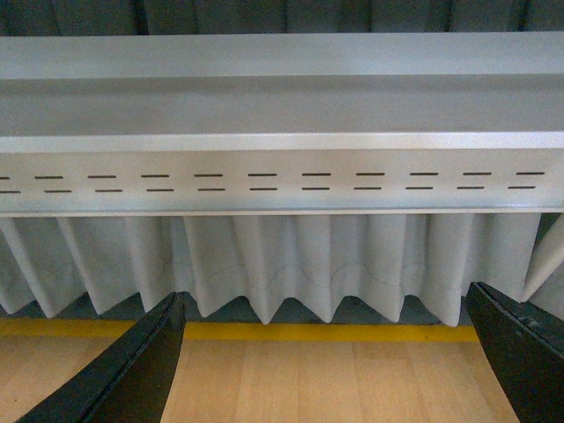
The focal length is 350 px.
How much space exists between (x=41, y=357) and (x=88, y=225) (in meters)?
0.313

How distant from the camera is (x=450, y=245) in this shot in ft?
2.293

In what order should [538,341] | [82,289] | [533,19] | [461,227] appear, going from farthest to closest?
[82,289] > [461,227] > [533,19] > [538,341]

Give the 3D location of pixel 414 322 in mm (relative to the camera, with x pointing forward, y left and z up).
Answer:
(813, -308, -250)

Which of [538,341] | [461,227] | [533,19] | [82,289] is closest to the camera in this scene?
[538,341]

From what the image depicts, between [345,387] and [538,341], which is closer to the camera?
[538,341]

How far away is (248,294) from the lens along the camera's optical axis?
785 millimetres

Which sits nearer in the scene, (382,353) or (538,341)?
(538,341)

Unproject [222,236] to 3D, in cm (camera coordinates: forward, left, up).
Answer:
(75.4, 12.8, -4.5)

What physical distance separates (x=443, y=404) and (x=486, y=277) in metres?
0.272

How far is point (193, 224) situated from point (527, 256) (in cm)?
66.2

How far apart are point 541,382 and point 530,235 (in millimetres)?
722

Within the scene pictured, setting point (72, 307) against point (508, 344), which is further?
point (72, 307)

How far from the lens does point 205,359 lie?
2.497 ft

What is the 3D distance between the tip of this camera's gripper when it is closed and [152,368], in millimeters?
45

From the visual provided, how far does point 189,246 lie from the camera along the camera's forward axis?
0.710m

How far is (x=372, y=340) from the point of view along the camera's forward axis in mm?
792

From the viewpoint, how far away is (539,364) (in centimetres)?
7.3

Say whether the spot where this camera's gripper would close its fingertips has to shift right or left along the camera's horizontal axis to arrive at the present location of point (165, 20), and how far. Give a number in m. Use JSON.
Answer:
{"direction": "left", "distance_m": 0.193}

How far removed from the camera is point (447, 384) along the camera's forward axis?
701mm

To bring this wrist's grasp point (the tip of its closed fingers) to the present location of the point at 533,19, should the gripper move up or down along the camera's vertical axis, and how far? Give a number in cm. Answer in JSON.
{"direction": "up", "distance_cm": 31.8}

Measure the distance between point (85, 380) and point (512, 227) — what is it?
770mm

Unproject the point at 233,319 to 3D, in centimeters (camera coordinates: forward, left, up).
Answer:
(83.1, 11.7, -24.6)

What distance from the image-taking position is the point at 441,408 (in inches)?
25.86

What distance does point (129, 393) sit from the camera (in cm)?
7.3

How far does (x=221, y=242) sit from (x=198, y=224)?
3.14 inches

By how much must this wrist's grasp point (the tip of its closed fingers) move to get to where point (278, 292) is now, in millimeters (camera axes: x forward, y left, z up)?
(658, 17, -143)
